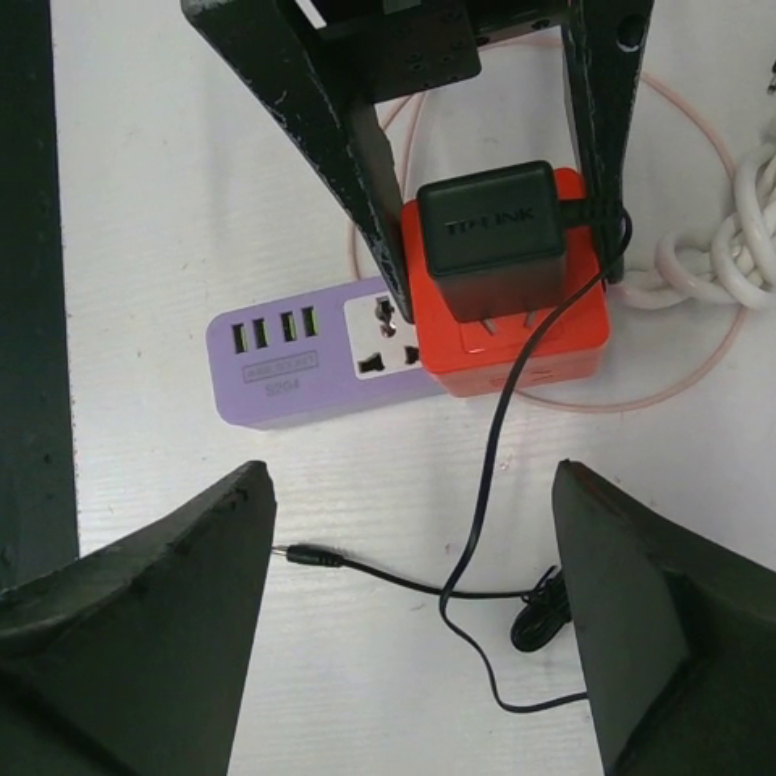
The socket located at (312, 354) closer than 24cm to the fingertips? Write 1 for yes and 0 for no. 1
